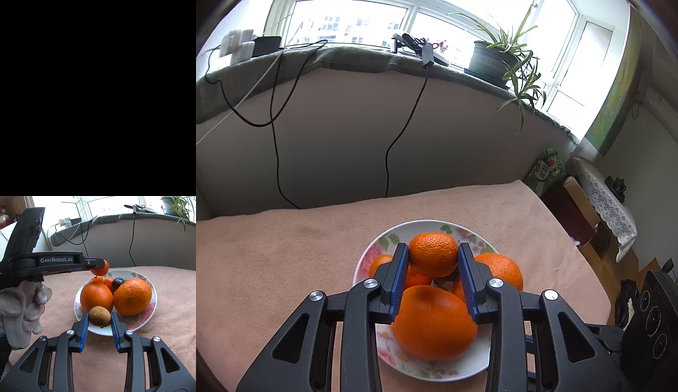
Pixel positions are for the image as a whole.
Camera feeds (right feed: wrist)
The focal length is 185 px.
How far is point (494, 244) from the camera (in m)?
0.271
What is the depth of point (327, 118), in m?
0.258
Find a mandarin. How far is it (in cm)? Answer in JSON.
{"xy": [433, 254], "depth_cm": 11.4}
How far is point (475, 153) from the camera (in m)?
0.518
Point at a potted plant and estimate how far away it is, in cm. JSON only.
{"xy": [498, 57], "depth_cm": 35.9}
